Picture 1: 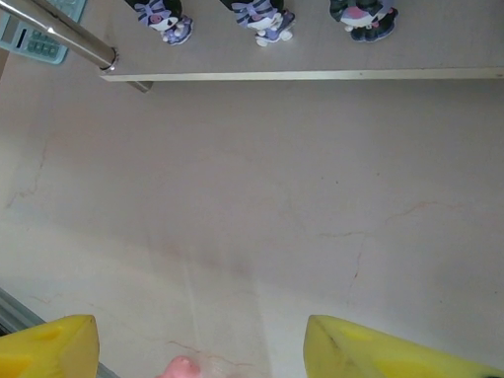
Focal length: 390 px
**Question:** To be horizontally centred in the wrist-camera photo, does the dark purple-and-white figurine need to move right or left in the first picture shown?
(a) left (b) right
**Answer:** b

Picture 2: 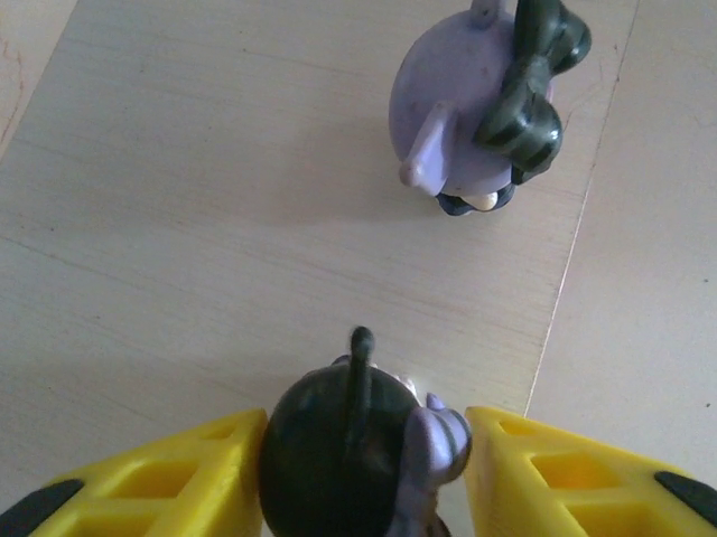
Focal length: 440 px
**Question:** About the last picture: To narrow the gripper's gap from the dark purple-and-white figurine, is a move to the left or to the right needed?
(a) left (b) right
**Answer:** b

